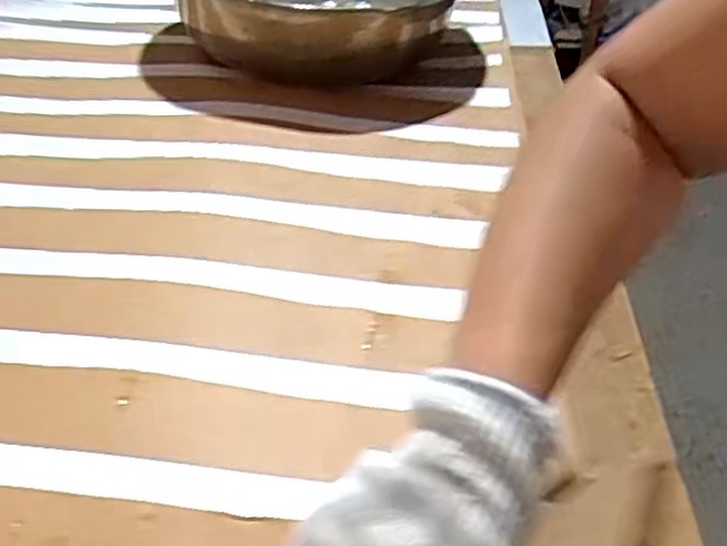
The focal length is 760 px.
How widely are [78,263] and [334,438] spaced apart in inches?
9.69

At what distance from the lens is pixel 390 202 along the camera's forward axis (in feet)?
2.190

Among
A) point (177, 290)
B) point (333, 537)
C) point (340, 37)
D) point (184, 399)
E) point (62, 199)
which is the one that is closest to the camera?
point (333, 537)

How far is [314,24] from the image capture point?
759 mm

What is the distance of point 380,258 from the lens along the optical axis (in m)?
0.606

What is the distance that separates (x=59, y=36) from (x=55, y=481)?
70.0 cm

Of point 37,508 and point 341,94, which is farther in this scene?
point 341,94

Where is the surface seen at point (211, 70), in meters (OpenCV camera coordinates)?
(-0.171, -0.228, 0.846)

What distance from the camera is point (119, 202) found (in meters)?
0.642

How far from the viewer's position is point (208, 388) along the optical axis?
1.591ft

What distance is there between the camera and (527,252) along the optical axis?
356 millimetres

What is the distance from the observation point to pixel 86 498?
419mm

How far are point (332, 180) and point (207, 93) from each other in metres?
0.201

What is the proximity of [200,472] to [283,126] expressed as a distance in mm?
409

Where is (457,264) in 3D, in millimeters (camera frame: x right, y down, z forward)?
(73, -7, 595)

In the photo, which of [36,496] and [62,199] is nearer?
[36,496]

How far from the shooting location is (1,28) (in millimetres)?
944

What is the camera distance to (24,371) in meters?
0.494

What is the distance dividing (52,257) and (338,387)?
252mm

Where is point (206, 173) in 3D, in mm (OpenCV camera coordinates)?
(-142, -90, 683)

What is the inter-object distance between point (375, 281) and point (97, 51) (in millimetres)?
547

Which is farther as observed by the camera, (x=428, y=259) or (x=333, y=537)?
(x=428, y=259)

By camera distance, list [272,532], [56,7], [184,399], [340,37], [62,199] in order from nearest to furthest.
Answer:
[272,532]
[184,399]
[62,199]
[340,37]
[56,7]
